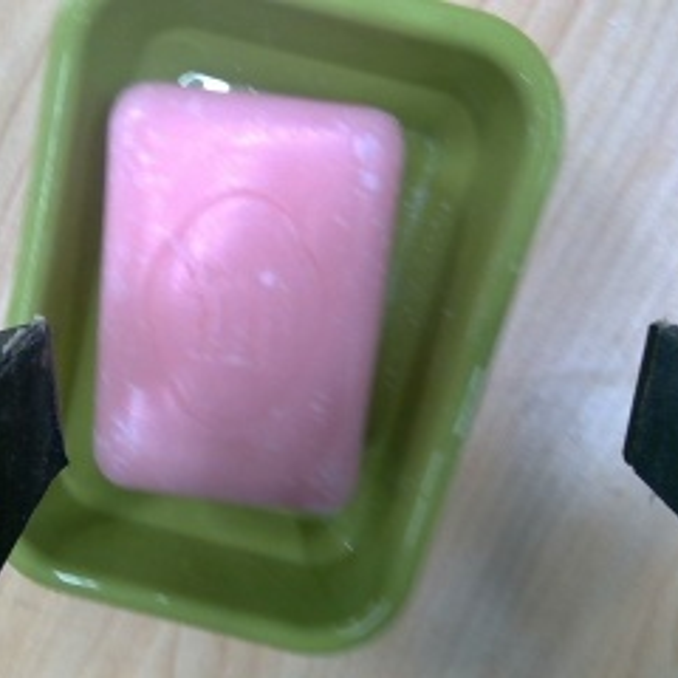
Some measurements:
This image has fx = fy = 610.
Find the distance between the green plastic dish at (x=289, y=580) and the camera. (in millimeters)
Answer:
The camera is 138 millimeters from the green plastic dish at (x=289, y=580).
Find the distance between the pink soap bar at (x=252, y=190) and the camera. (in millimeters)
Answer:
The camera is 108 millimeters from the pink soap bar at (x=252, y=190).
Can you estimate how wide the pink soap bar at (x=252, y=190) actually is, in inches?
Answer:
Probably around 2.0 inches.
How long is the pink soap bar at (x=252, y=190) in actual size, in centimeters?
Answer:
Probably 7.5 centimeters.
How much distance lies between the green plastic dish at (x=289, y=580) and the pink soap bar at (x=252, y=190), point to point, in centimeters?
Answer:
I'd say 8.7 centimeters.
